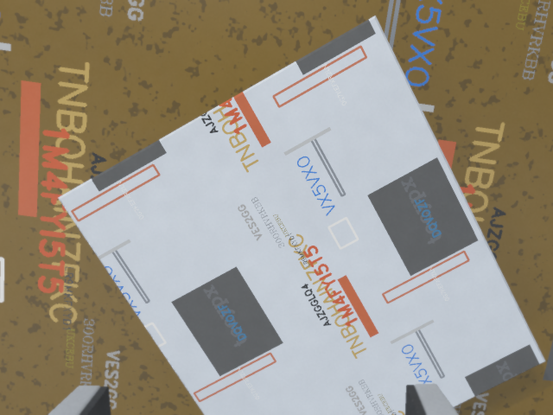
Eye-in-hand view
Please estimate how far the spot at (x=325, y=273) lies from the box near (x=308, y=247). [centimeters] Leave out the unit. 1.2
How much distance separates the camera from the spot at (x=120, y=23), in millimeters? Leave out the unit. 187
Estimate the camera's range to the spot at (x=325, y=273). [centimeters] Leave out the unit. 17.7
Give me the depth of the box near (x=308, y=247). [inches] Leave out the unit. 6.9
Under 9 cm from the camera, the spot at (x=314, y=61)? No.
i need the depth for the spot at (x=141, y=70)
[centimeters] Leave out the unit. 19.0
